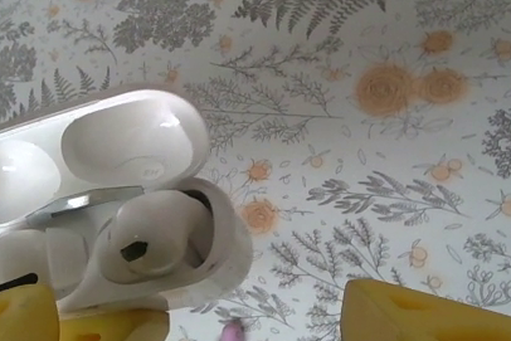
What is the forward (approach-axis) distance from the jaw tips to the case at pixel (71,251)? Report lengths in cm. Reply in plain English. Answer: Ignoring sideways offset, the case at pixel (71,251) is ahead of the fingertips along the tool axis by 0.9 cm.
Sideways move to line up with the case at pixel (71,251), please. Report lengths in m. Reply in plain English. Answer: The lateral offset of the case at pixel (71,251) from the gripper fingertips is 0.026 m to the left.
